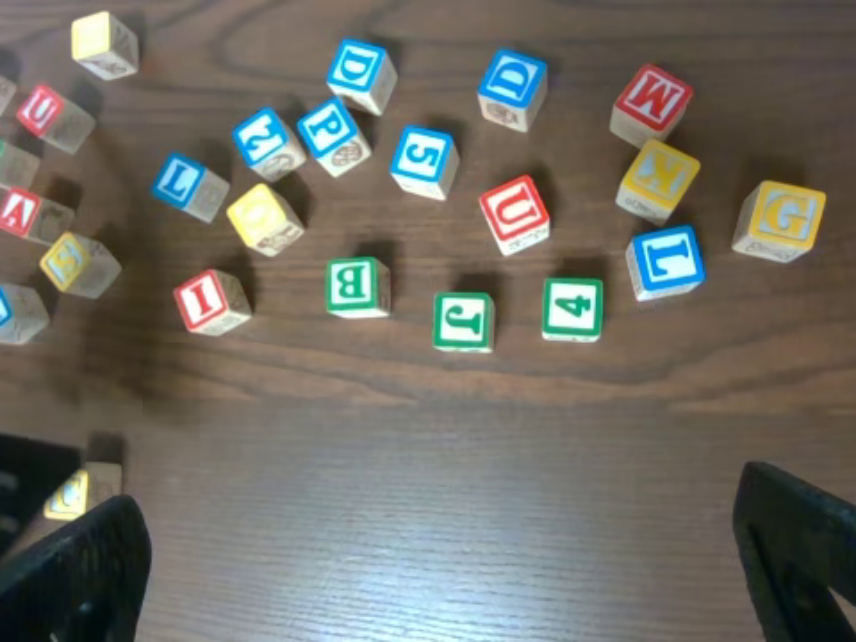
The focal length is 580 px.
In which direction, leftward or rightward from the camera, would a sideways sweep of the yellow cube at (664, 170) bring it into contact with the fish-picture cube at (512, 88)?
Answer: leftward
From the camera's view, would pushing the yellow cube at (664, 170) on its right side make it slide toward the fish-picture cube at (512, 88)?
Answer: yes
